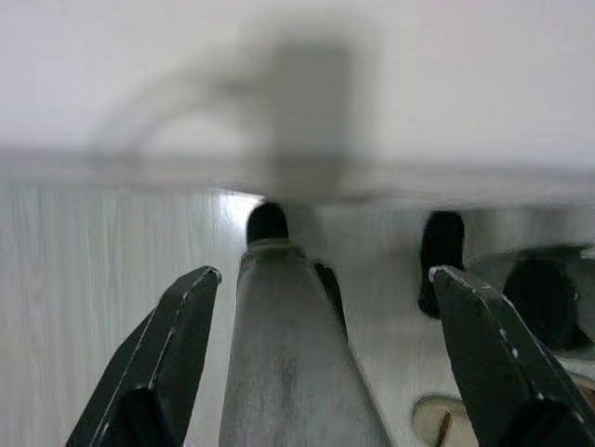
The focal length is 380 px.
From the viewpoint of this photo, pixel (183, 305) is 8.4 centimetres away.
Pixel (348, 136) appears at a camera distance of 16.2 centimetres.
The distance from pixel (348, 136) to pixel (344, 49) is 3.5 centimetres.
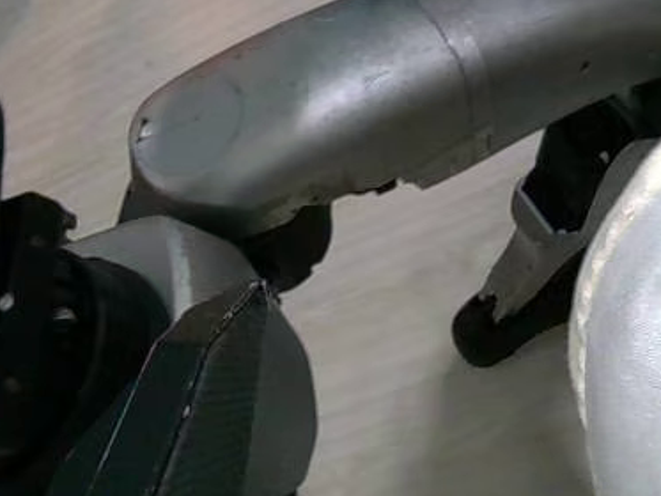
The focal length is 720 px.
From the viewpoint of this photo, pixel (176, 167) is 30.2 centimetres away.
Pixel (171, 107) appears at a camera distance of 31.5 centimetres.
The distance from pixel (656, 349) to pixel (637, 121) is 35.1 centimetres.
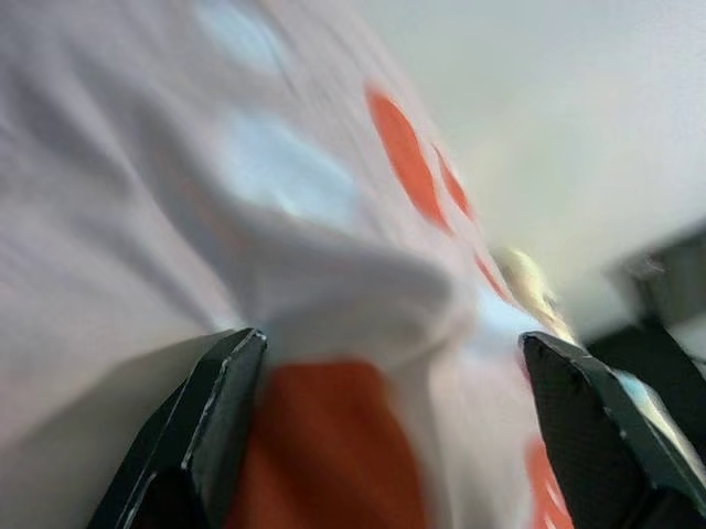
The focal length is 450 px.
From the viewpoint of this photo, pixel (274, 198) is 12.8 centimetres away.
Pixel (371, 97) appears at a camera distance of 17.7 centimetres.
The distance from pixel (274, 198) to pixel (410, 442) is 7.5 centimetres.
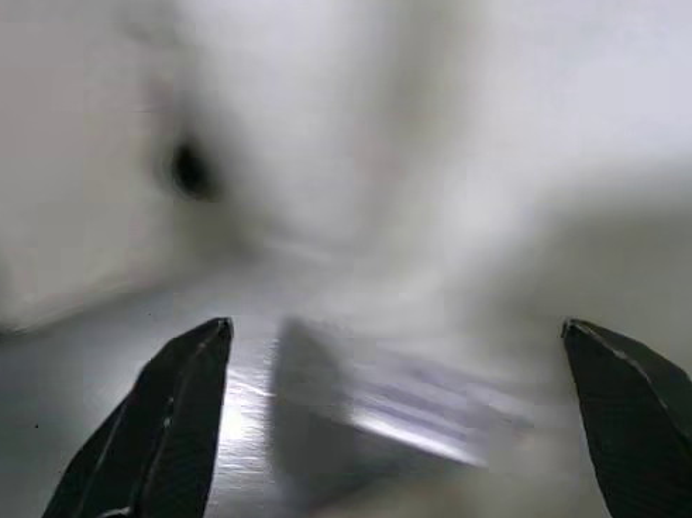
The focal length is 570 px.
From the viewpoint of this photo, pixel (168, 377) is 8.6 centimetres away.
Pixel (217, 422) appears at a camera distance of 10.2 centimetres.
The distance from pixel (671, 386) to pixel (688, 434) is 0.9 centimetres.
